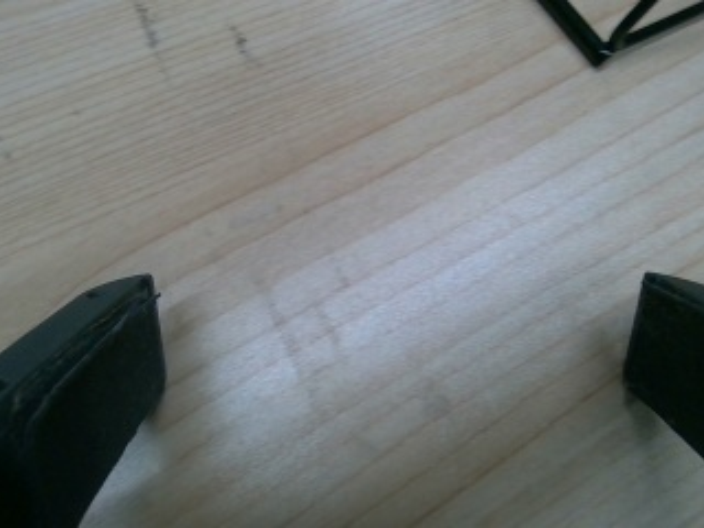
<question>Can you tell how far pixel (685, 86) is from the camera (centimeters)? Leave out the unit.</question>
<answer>12.2</answer>
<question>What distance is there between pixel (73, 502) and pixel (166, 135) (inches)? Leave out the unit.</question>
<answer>3.3</answer>
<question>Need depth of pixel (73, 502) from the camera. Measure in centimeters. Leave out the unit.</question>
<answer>6.3</answer>
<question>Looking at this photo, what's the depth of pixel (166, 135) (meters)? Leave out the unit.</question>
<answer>0.118</answer>
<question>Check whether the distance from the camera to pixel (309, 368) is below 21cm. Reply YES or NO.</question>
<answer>YES</answer>
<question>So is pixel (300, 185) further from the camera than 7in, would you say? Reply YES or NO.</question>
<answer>NO</answer>
